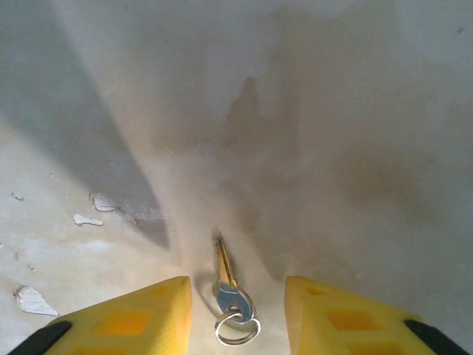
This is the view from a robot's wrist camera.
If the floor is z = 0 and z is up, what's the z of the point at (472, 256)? about 0.0 centimeters
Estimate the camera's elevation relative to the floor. about 8.0 centimeters
